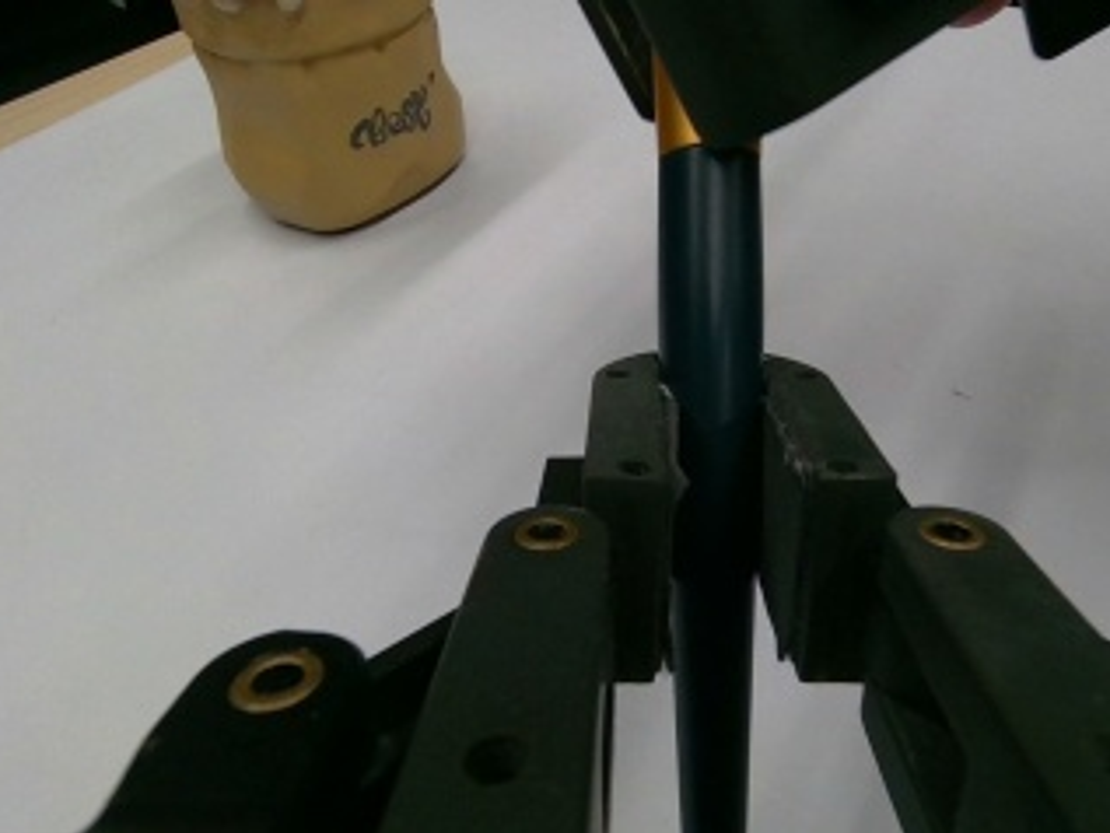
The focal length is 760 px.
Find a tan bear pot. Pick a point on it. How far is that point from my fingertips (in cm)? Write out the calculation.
Where the fingertips would meet: at (722, 433), depth ≈ 11.2 cm
Tan bear pot: at (330, 85), depth ≈ 23.1 cm
Ahead = object depth − fingertip depth = 23.1 − 11.2 = 11.9 cm
Right of the fingertips ≈ -10.9 cm
Down from the fingertips ≈ -10.4 cm
Straight-line distance = √(ahead² + right² + down²) = √(11.9² + (-10.9)² + (-10.4)²) = 19.2 cm
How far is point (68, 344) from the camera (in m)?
0.232
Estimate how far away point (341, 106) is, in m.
0.236
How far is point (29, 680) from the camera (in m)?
0.162
